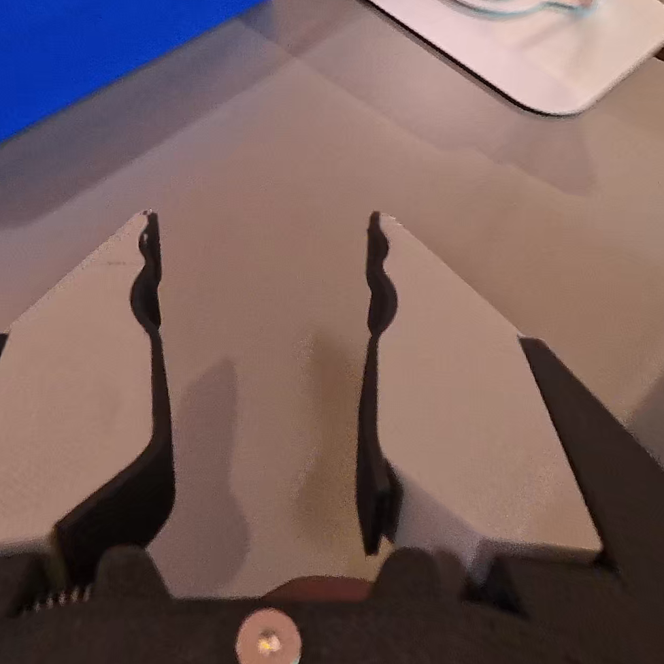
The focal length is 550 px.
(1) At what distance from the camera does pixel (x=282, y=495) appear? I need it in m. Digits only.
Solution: 0.209
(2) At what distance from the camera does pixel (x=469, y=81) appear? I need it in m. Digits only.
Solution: 0.325
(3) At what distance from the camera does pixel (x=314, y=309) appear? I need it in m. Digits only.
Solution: 0.243
